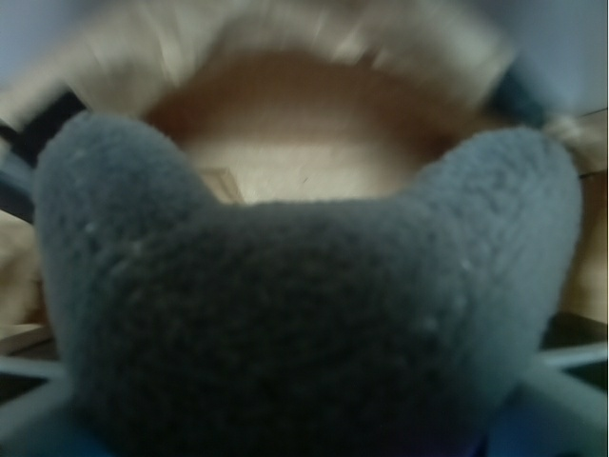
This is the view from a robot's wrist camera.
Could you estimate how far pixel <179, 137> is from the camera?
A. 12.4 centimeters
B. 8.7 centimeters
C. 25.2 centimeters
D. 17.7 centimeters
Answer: D
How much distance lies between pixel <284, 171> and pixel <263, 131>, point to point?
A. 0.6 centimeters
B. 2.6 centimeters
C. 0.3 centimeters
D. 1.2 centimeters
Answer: B
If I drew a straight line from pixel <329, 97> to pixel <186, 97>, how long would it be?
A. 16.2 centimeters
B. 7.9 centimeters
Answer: B
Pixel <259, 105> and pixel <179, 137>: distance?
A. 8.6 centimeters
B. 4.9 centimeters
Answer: B
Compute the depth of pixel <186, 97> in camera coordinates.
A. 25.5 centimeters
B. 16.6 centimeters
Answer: B
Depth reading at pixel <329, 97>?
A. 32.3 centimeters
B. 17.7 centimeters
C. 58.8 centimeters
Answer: B
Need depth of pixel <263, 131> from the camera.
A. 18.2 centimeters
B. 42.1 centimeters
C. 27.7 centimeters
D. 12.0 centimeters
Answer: A
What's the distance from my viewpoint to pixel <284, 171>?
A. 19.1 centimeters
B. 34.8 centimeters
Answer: A
